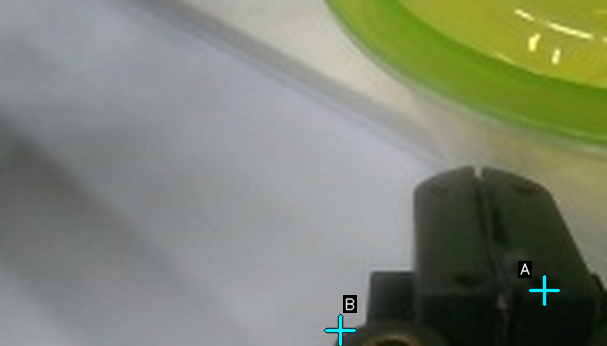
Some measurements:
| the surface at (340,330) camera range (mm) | 153 |
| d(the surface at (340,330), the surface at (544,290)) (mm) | 84 |
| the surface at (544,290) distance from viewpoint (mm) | 73 |
